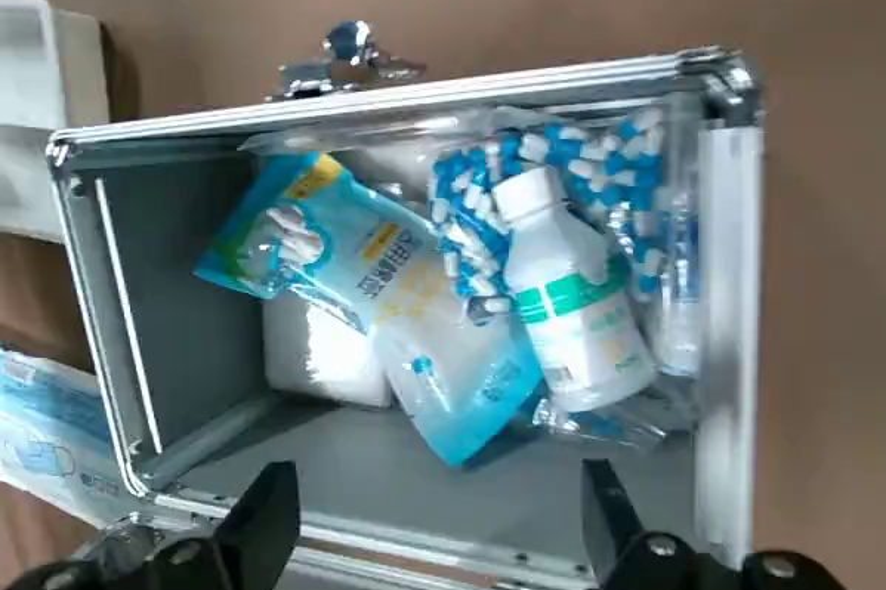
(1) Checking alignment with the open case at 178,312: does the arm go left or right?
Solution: Left
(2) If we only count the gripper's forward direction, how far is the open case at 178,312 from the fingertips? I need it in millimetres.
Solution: 115 millimetres
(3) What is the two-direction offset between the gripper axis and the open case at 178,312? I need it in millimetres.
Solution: Left by 131 millimetres, then up by 22 millimetres
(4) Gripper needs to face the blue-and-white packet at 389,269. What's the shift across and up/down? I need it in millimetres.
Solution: Left by 32 millimetres, then up by 42 millimetres
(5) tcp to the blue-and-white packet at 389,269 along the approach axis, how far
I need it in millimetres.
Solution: 118 millimetres
